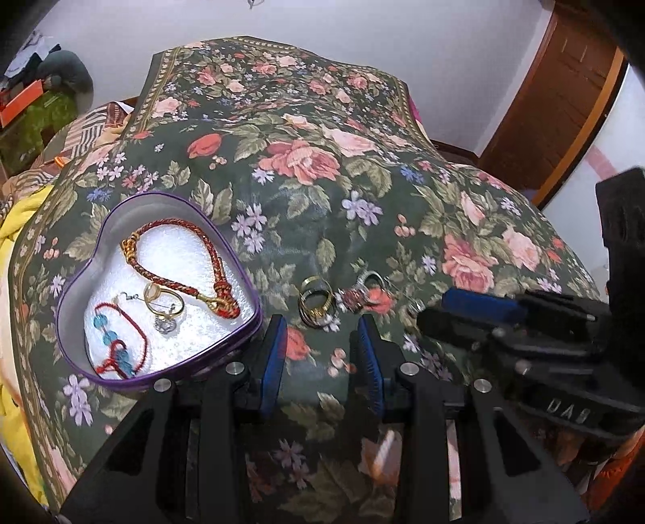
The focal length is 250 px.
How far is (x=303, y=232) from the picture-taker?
5.96 inches

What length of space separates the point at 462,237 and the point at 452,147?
213.5 centimetres

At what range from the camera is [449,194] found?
204mm

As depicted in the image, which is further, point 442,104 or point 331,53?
point 442,104

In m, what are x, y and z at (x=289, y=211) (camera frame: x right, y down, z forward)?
(-0.021, -0.030, 0.152)

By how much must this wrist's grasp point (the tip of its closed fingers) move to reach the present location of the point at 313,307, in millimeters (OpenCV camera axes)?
(-5, -8, 7)

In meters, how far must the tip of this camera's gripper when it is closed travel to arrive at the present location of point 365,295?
0.035

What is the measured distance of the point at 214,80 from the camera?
387mm

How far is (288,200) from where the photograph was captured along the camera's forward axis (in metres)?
0.152

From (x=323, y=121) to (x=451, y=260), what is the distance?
0.187m

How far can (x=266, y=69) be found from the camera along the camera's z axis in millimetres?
479

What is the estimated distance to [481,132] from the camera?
1.684m

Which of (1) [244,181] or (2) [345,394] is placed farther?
(1) [244,181]

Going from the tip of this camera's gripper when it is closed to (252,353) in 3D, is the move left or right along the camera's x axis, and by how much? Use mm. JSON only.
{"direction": "left", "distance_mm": 27}

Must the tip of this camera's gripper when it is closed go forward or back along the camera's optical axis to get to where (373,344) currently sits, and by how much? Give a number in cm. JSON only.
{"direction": "back", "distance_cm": 3.6}

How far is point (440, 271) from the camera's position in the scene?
7.00 inches

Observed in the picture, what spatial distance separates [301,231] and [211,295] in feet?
0.228

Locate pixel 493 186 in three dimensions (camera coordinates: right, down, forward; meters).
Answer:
(0.200, -0.086, 0.232)

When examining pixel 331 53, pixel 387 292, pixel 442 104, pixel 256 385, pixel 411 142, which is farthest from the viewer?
pixel 442 104

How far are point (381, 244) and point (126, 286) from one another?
156 mm

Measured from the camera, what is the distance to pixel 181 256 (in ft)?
0.357

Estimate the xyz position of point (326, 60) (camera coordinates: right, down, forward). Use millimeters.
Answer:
(10, -566, 537)

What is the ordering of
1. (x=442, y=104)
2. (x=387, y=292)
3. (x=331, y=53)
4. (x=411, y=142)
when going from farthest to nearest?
(x=442, y=104), (x=331, y=53), (x=411, y=142), (x=387, y=292)

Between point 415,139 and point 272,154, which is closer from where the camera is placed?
point 272,154

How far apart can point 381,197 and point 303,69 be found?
0.569 m

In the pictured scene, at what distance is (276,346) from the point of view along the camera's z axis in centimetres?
9.6

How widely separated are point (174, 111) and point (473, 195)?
0.465 meters
